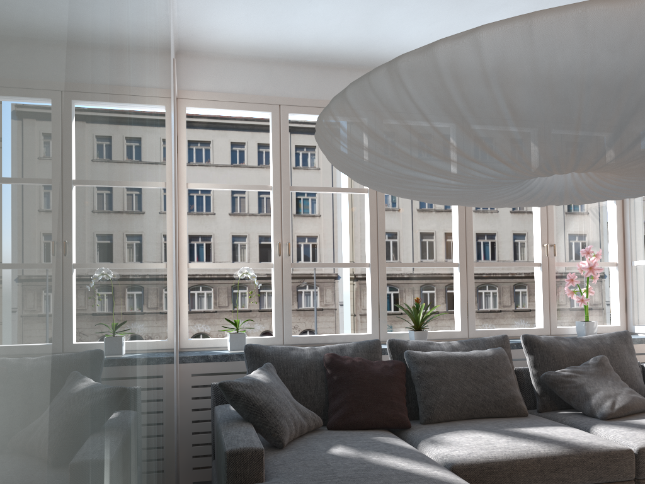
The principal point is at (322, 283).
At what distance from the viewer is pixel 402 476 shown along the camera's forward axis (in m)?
2.15

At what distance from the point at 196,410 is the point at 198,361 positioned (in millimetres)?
328

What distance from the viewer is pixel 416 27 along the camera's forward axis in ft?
11.2

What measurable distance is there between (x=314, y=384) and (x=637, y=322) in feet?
49.5

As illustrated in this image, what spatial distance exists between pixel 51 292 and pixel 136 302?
53 cm

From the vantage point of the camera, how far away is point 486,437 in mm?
2752

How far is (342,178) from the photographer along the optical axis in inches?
1144

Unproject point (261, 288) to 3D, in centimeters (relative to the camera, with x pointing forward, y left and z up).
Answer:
(5905, 651, -47)

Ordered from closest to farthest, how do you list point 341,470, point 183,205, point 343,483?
point 343,483, point 341,470, point 183,205

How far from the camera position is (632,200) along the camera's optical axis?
15.7m

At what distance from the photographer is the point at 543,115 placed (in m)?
1.14

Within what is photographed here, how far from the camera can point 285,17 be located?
129 inches

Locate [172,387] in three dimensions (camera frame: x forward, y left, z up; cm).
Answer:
(242, 65, -45)

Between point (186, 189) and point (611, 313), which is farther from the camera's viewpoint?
point (611, 313)

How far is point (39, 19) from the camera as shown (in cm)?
31

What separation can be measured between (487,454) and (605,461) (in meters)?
0.57

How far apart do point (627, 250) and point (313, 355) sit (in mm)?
2832

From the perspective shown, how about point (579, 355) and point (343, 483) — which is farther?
point (579, 355)

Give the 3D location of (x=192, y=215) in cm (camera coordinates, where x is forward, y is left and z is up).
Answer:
(5992, 1399, 732)

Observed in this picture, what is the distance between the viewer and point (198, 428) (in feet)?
10.9

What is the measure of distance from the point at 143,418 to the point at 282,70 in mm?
3369

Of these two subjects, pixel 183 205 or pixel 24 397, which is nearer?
pixel 24 397

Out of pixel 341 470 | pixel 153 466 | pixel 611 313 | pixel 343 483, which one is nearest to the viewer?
pixel 153 466
